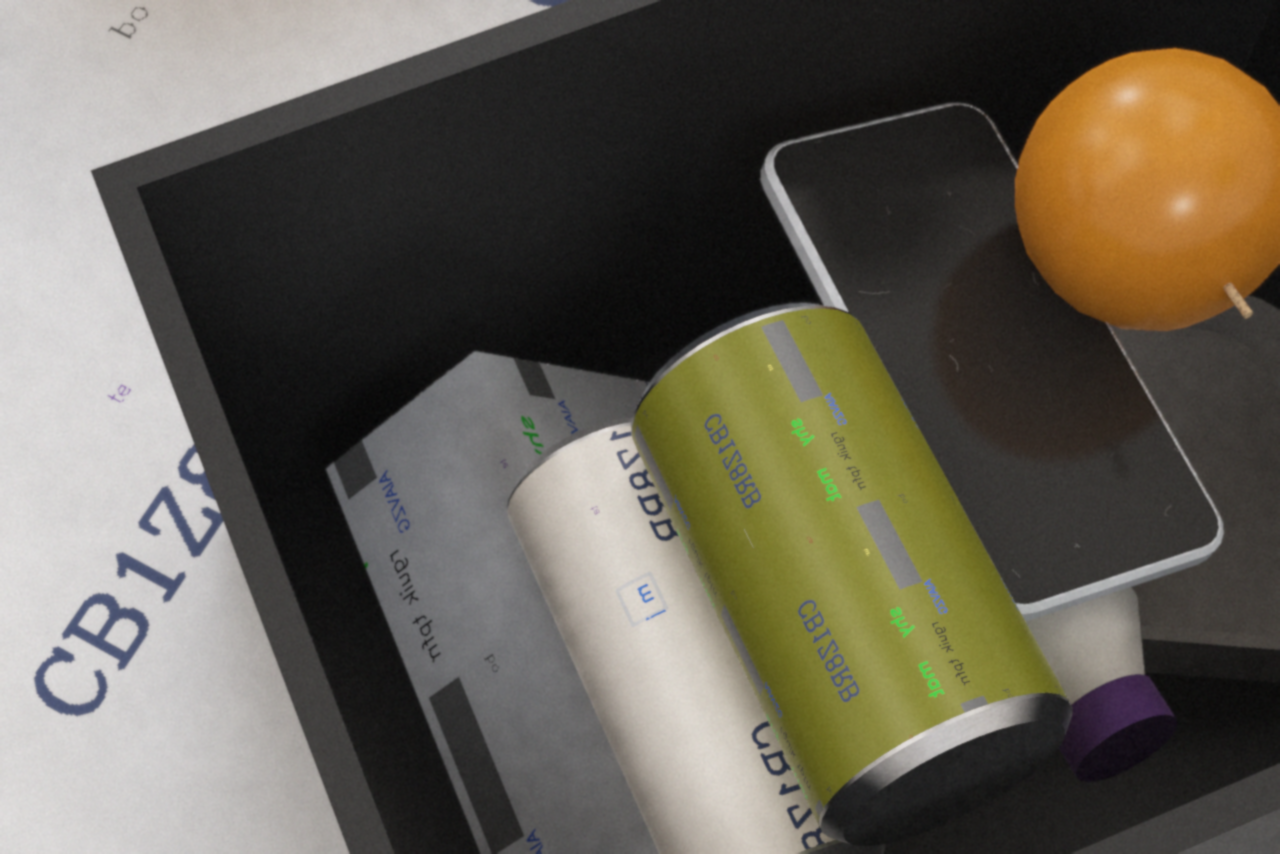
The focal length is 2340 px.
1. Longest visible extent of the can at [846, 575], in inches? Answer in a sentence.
That's around 5 inches.
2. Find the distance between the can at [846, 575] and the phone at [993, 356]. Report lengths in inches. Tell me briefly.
Roughly 5 inches in a straight line.
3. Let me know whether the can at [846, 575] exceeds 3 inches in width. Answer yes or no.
No.
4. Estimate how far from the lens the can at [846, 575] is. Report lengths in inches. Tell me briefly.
Close to 21 inches.
